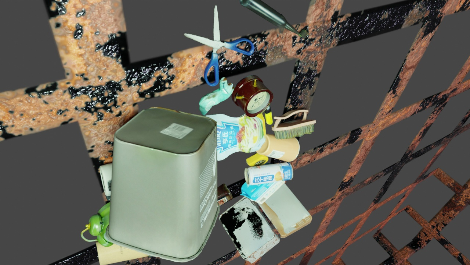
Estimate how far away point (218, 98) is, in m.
0.703
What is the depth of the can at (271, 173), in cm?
98.8
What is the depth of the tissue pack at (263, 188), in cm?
107.4
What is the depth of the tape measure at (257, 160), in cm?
99.2
